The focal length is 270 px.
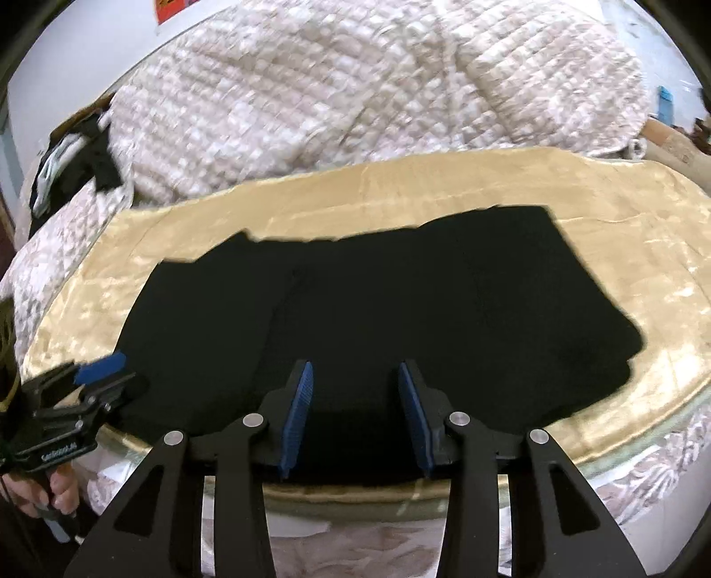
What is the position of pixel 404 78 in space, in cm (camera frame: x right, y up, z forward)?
(8.9, 38.7, 36.3)

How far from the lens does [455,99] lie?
383 millimetres

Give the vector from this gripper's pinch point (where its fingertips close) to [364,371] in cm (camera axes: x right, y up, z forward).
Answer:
(0.4, -0.1, 0.8)

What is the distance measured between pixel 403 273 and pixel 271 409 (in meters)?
0.126

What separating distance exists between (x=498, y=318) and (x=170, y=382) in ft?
0.708

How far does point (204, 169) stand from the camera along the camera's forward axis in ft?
1.570

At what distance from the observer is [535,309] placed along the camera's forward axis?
13.0 cm

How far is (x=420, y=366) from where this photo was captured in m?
0.132

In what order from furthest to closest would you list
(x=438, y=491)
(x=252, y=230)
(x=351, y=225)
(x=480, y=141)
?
(x=480, y=141), (x=252, y=230), (x=351, y=225), (x=438, y=491)

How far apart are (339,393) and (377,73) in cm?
48.5

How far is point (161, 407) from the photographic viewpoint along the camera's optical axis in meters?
0.142

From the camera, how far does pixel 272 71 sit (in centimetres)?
37.2

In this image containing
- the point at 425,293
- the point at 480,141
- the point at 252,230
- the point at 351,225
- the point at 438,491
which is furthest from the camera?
the point at 480,141

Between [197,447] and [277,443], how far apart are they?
25 millimetres

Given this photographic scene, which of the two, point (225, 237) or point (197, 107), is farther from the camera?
point (197, 107)

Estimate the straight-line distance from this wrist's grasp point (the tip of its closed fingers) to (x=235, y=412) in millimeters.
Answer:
74

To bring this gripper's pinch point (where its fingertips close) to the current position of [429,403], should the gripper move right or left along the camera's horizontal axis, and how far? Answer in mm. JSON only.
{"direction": "right", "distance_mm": 25}

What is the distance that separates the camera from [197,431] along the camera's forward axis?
12.8 cm

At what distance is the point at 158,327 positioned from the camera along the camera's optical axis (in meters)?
0.196

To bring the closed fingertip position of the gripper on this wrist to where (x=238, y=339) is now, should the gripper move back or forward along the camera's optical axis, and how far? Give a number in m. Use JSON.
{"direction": "forward", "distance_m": 0.041}

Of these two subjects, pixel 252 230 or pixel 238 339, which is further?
pixel 252 230

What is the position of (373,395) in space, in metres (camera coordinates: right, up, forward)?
(0.009, -0.047, 0.127)

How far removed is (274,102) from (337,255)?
42.4cm

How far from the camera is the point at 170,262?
0.266 m

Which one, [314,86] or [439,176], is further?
[314,86]

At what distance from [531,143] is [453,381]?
568 mm

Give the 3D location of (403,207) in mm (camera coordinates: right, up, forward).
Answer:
(55, 100, 286)
